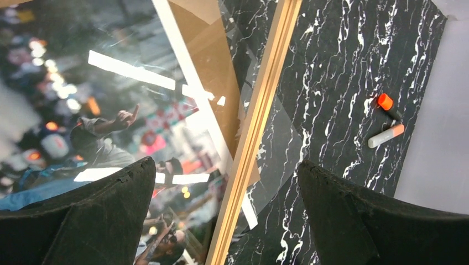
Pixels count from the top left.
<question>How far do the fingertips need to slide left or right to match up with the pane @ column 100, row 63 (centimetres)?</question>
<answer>left: 13.6</answer>
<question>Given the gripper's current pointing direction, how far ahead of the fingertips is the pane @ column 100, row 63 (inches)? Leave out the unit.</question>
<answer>5.4</answer>
